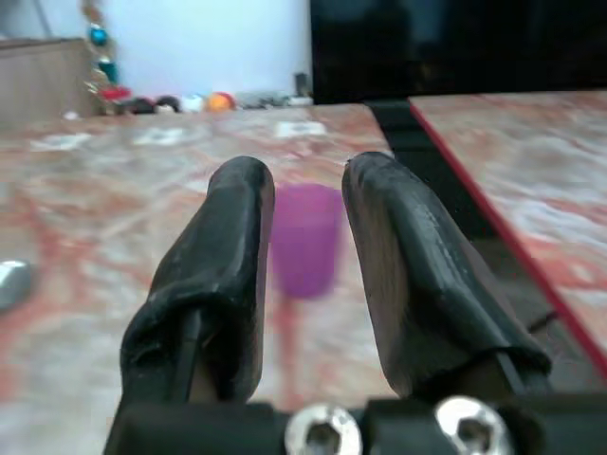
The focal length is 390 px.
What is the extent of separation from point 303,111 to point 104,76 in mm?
860

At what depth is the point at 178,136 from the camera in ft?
2.534

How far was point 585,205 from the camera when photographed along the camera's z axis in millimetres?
412

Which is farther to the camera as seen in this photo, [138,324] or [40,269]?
[40,269]

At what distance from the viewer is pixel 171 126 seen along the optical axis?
0.845m

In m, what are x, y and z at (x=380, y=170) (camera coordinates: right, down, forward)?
(0.017, -0.012, 0.086)

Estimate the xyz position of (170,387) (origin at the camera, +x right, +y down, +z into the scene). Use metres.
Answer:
(-0.023, 0.028, 0.065)

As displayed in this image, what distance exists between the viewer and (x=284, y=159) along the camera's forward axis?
61.2 cm

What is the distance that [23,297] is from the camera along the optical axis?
341mm

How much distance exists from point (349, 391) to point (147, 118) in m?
0.862

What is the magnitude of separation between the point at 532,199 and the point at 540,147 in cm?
18.7

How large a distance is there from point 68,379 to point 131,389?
24.7 cm

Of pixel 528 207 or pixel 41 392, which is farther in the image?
pixel 528 207

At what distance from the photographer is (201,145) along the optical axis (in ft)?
2.302

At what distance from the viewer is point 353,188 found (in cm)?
9.6

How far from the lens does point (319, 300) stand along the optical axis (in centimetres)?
31.7

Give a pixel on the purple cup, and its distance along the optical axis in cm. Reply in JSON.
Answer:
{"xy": [305, 240], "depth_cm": 27.6}

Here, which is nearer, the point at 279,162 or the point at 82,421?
the point at 82,421
